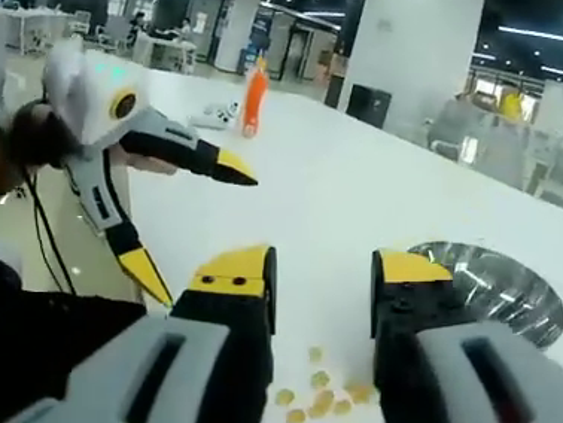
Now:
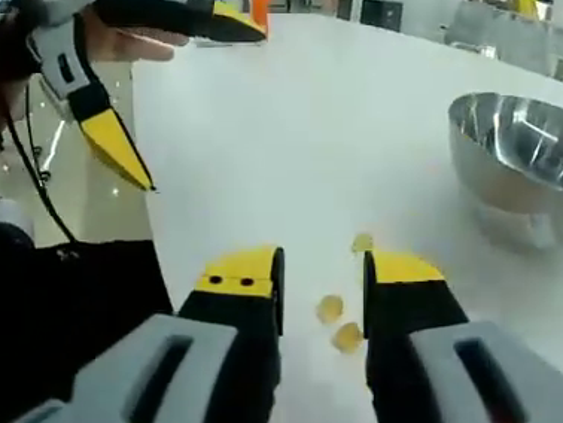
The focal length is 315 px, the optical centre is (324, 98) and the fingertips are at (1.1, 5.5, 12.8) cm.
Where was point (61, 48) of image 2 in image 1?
[94, 181]
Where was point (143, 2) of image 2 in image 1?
[159, 142]
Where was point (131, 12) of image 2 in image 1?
[148, 148]
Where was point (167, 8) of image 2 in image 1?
[178, 149]
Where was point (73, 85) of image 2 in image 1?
[109, 221]
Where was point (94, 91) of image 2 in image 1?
[126, 229]
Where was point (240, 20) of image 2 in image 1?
[239, 169]
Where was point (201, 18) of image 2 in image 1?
[206, 162]
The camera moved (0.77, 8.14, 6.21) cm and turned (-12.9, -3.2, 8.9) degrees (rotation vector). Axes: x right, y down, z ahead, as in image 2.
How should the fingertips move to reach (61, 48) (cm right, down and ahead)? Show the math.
Same point in image 1: (94, 181)
Lens distortion: too large to triangulate
Estimated depth ≈ 14.1 cm
Right of the camera ≈ -16.2 cm
Down from the camera ≈ -3.1 cm
Offset = (right, down, depth) - fingertips = (-16.2, -3.1, 14.1) - (1.1, 5.5, 12.8) = (-17.3, -8.6, 1.3) cm
Between the fingers? no
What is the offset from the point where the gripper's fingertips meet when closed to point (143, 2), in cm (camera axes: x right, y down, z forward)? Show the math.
Same point in image 1: (159, 142)
Lens distortion: too large to triangulate
Estimated depth ≈ 20.5 cm
Right of the camera ≈ -13.9 cm
Down from the camera ≈ -7.4 cm
Offset = (right, down, depth) - fingertips = (-13.9, -7.4, 20.5) - (1.1, 5.5, 12.8) = (-15.0, -12.9, 7.7) cm
Between the fingers? no
